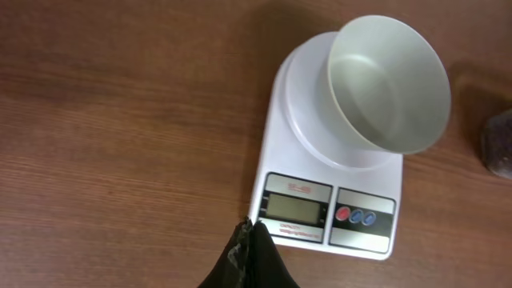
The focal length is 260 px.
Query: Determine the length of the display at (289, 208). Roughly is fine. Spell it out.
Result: Two inches.
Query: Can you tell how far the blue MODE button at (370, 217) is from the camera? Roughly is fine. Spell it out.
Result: Ten inches.
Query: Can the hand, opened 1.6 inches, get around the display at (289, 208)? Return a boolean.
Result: True
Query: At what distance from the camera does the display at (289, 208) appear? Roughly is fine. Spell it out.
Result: Nine inches.
